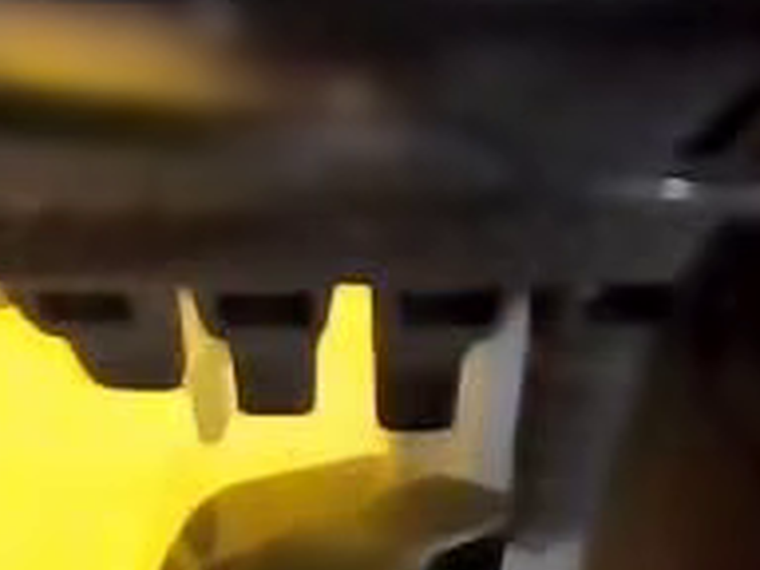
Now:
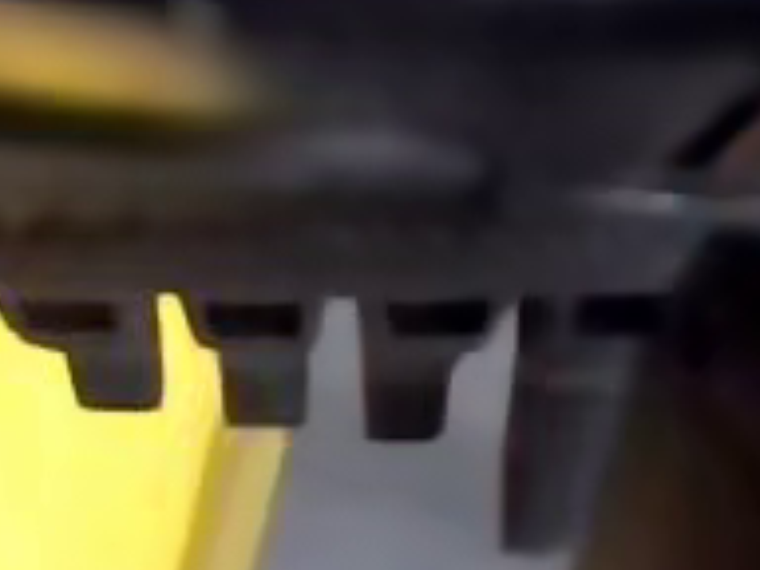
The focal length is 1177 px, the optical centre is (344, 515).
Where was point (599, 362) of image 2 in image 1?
on the gripper
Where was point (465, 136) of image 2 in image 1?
on the gripper
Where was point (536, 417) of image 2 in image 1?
on the gripper
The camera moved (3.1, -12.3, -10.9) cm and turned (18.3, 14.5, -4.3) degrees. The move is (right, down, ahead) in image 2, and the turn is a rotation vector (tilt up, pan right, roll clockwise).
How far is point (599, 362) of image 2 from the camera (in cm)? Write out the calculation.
Match in image 1: it moves with the camera, so can't triangulate
Depth ≈ 10.0 cm
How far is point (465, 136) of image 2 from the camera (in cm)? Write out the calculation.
Match in image 1: it moves with the camera, so can't triangulate
Depth ≈ 5.2 cm
